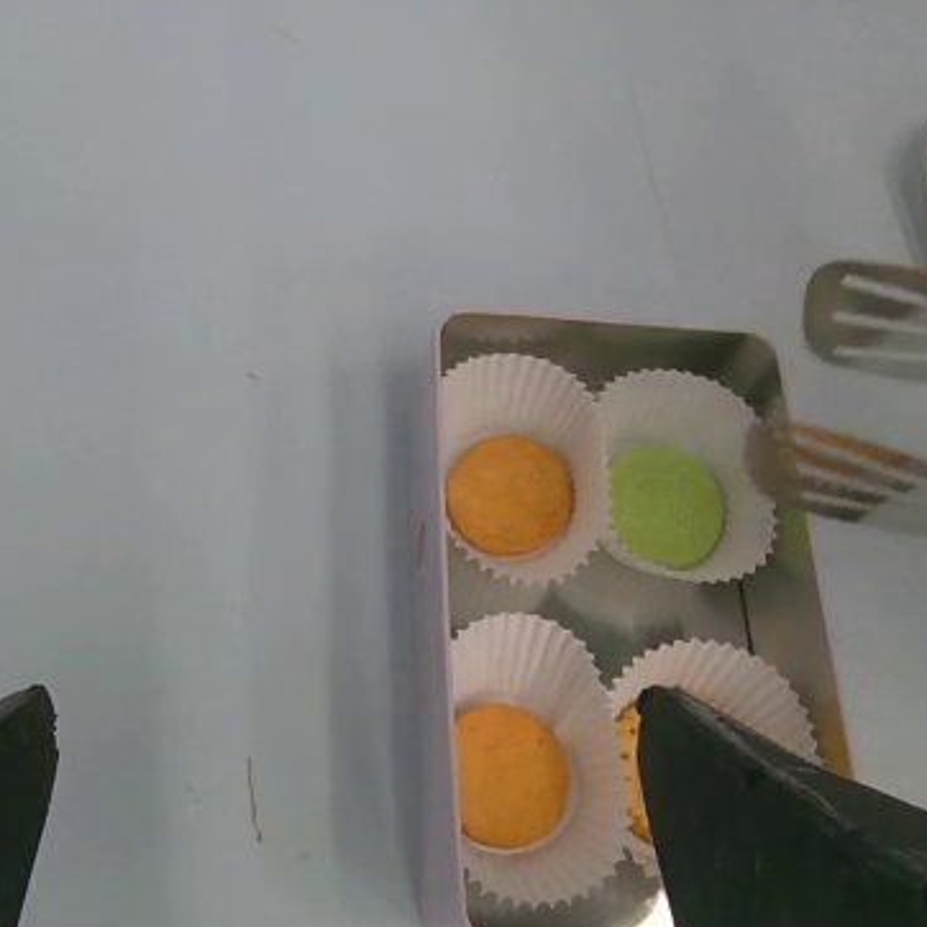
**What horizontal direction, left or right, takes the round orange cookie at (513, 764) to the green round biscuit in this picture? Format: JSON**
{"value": "right"}

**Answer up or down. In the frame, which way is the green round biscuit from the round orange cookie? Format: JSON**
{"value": "up"}

